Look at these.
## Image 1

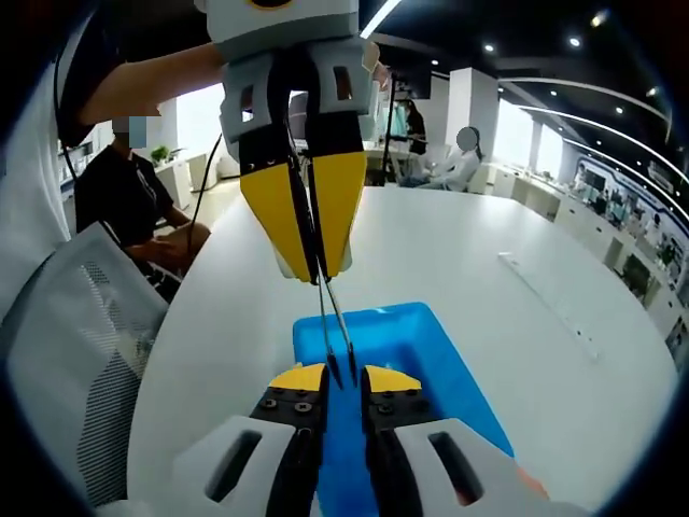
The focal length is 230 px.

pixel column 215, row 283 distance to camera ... 0.288 meters
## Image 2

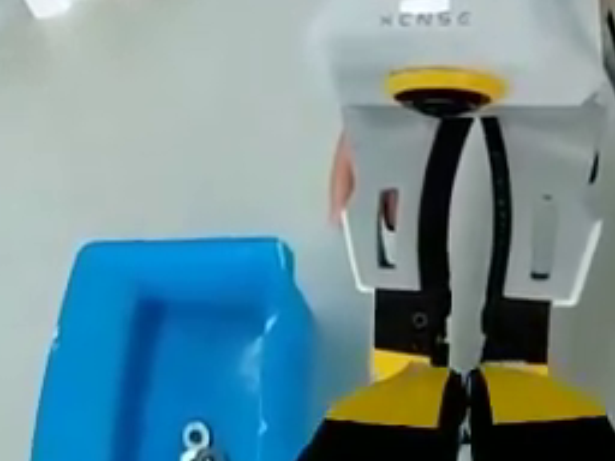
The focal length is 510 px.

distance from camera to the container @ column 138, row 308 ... 0.280 meters
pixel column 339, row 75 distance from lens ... 0.111 meters
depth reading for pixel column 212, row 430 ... 0.234 meters
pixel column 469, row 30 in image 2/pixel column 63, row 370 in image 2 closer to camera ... pixel column 469, row 30 in image 2
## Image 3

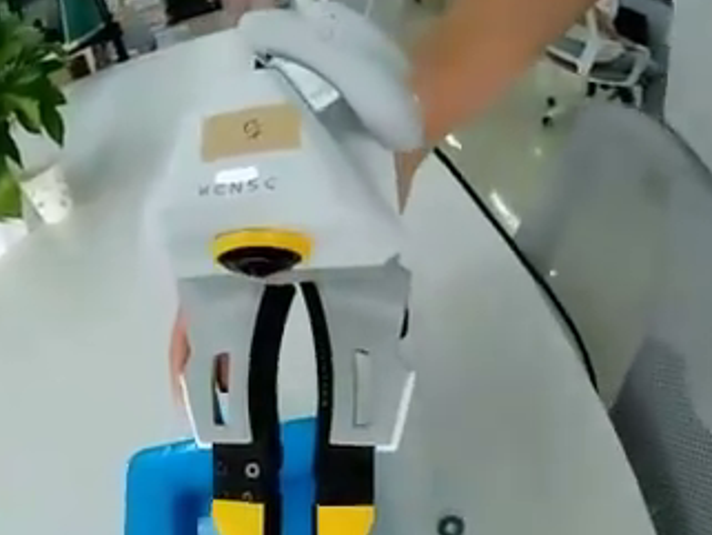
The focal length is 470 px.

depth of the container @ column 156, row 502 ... 0.231 meters
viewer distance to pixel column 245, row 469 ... 0.153 meters
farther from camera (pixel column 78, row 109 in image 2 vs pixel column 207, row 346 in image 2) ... pixel column 78, row 109 in image 2
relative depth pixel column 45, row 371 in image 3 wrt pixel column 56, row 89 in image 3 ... -0.163 meters
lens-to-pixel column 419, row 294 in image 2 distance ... 0.163 meters
